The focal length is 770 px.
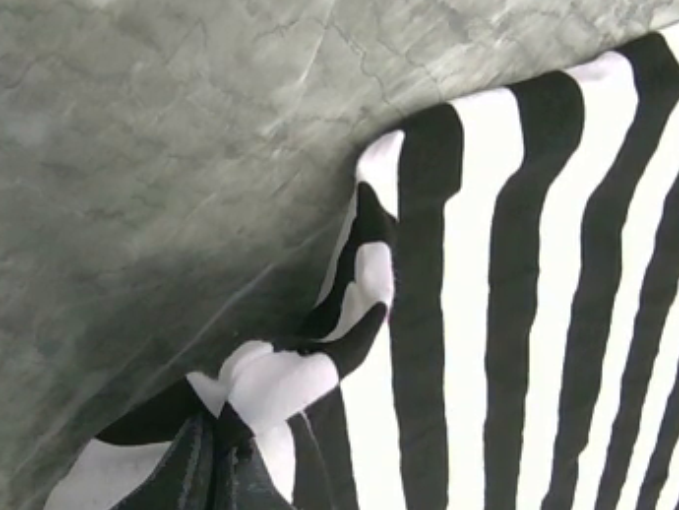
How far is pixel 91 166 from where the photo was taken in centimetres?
15.4

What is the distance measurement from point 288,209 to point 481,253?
72 mm

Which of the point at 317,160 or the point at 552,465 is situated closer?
the point at 317,160

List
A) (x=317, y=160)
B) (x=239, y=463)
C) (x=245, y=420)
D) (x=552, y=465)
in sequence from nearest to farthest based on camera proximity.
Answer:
(x=239, y=463) < (x=245, y=420) < (x=317, y=160) < (x=552, y=465)

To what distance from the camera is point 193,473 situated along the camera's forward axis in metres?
0.108

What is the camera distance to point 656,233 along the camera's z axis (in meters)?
0.288

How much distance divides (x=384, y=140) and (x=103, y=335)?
82mm

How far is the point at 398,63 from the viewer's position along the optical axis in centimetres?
18.8

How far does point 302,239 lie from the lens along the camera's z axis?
197 millimetres

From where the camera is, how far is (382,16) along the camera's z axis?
7.07 inches

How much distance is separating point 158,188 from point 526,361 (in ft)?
0.540

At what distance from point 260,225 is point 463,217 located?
64 millimetres

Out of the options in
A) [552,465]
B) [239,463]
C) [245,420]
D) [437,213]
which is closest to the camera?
[239,463]

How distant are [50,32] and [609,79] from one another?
0.152 m

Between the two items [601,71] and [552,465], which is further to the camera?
[552,465]

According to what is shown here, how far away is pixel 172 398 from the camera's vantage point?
0.531 feet

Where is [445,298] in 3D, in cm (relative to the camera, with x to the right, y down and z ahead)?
(3.1, 1.3, 23.6)

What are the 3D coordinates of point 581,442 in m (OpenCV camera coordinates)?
(0.106, 0.083, 0.344)

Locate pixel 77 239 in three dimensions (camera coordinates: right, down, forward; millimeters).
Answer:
(-55, -3, 160)

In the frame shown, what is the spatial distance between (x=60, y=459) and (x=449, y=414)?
0.458 ft

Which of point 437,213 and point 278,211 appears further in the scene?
point 437,213

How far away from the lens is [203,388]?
0.510 feet

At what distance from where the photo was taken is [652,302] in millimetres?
313
